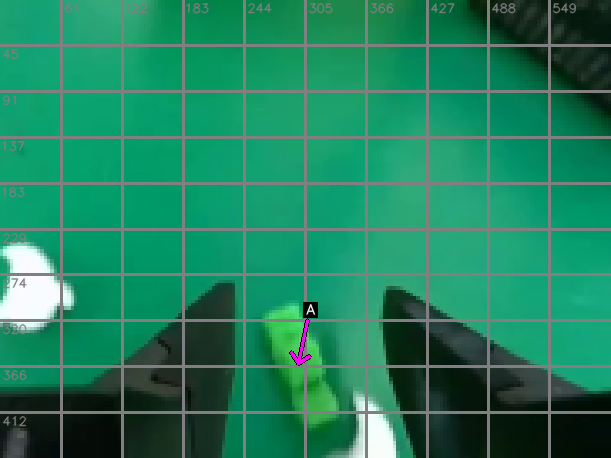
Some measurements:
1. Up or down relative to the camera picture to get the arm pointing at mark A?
down
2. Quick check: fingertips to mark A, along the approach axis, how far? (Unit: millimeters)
around 18 millimeters
